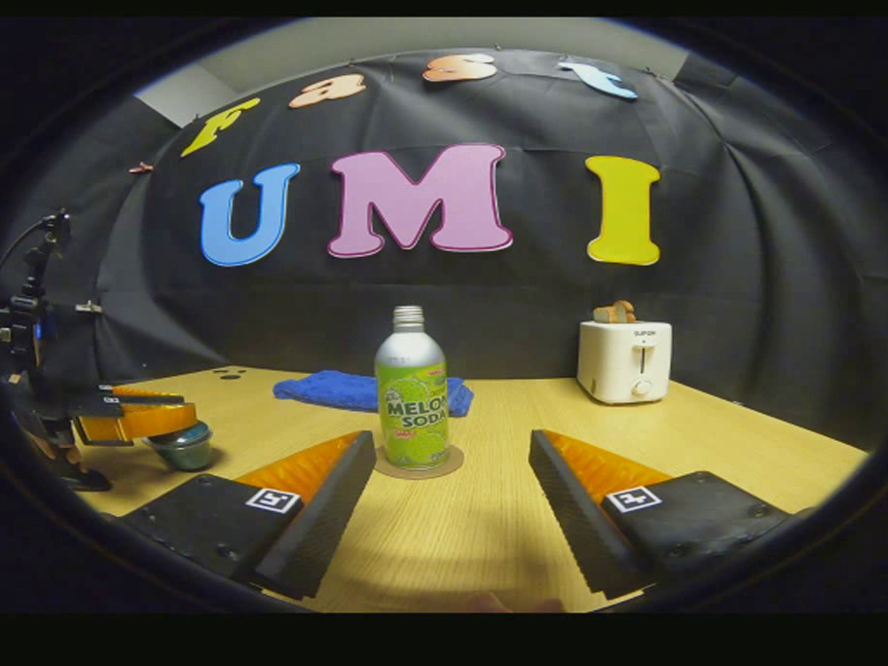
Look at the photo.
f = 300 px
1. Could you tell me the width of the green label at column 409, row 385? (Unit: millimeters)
59 mm
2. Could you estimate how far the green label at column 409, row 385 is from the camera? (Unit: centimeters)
24.1 cm
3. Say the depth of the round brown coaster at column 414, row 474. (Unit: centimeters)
24.2 cm
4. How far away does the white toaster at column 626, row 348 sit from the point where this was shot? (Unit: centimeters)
37.7 cm
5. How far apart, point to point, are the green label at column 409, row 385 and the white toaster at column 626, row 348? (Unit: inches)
12.8 in
